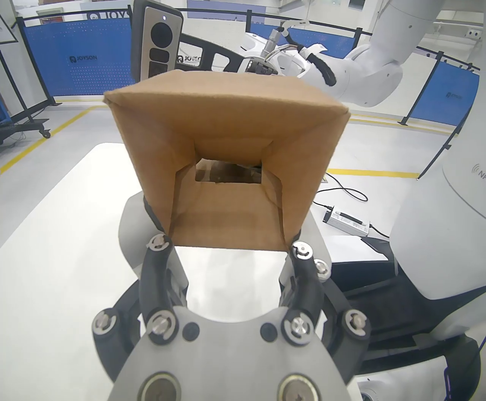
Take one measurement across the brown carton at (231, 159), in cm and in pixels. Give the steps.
Real size ≈ 8.2 cm
Edge pixels: (130, 155), (327, 164)
Size in pixels = √((327 - 130)² + (164 - 155)²) = 197 px
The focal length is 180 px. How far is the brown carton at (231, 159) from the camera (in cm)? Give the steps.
Distance = focal length × real size / size in pixels = 180 × 8.2 / 197 = 7.5 cm
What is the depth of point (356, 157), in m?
1.98
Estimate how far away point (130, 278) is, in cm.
29.6
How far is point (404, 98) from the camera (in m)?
2.74
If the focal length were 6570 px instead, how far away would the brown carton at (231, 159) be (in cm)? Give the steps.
Distance = focal length × real size / size in pixels = 6570 × 8.2 / 197 = 273.5 cm
